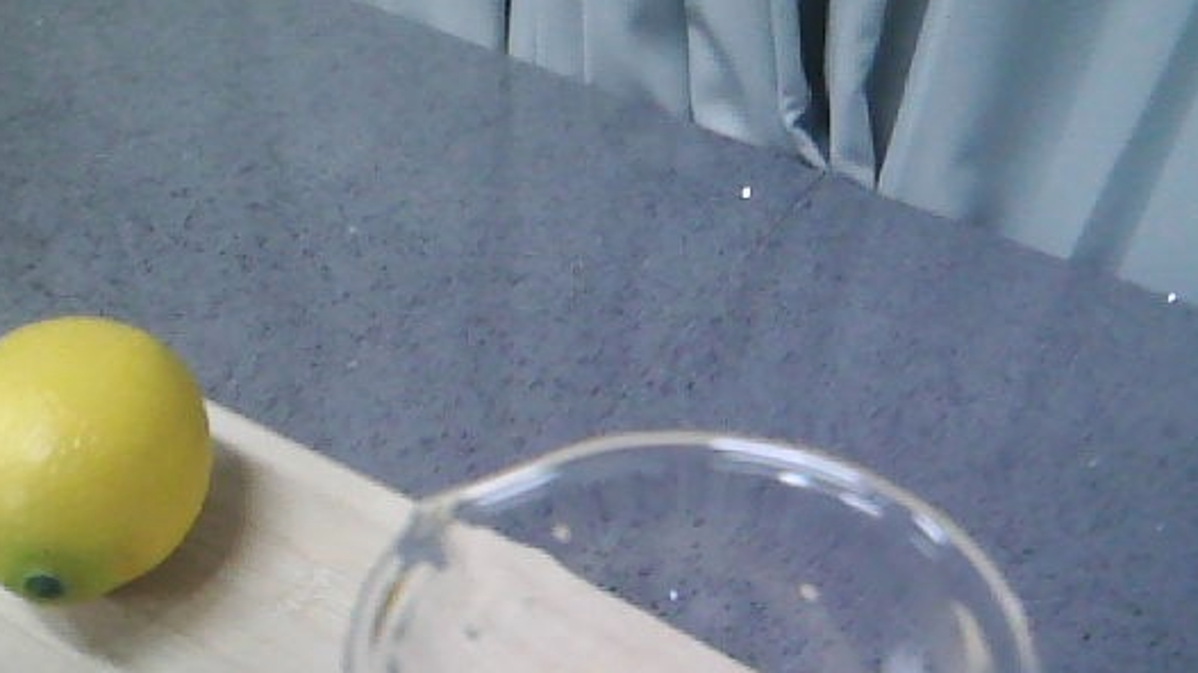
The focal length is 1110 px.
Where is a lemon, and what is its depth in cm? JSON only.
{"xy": [78, 417], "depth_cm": 28.8}
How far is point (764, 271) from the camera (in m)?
0.530
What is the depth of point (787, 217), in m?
0.567
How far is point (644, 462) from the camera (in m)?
0.104
